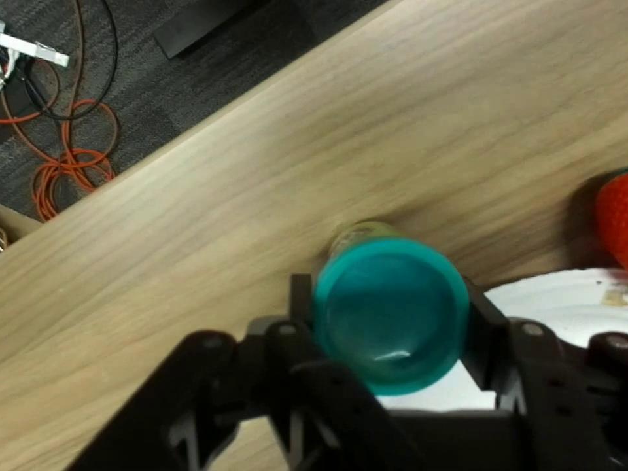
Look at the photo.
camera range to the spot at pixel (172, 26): 1137mm.
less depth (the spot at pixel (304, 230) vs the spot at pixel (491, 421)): The spot at pixel (491, 421).
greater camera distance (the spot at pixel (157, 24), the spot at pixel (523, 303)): The spot at pixel (157, 24).
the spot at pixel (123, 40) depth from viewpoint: 1199mm.
